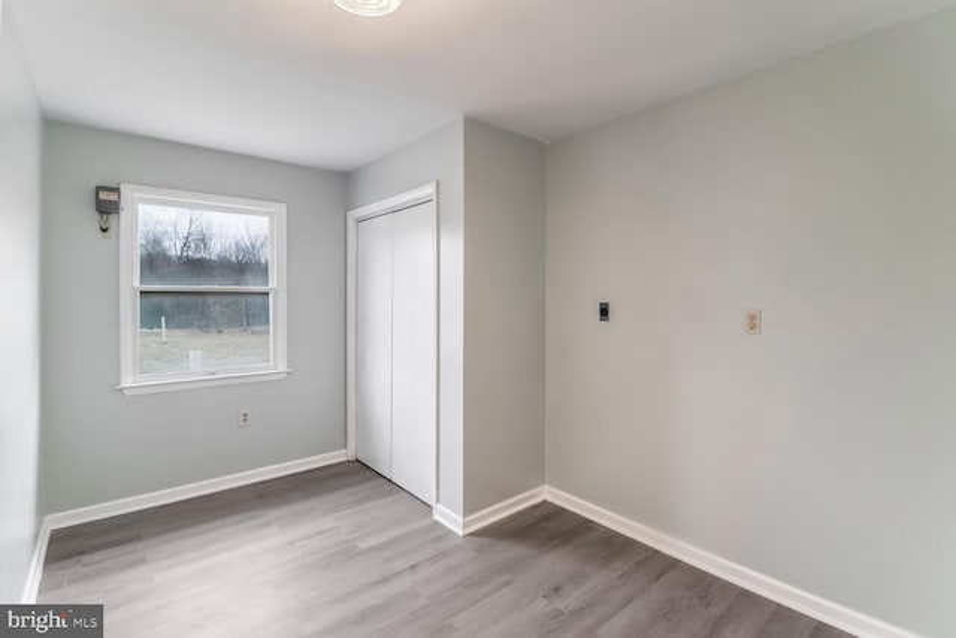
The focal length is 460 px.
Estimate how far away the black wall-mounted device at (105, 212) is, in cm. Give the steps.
Edges: (105, 185), (105, 233)
Real span ≈ 30.0 cm
Span in the image = 233 - 185 = 48 px
Distance = focal length × real span / span in the image = 460 × 30.0 / 48 = 287.5 cm
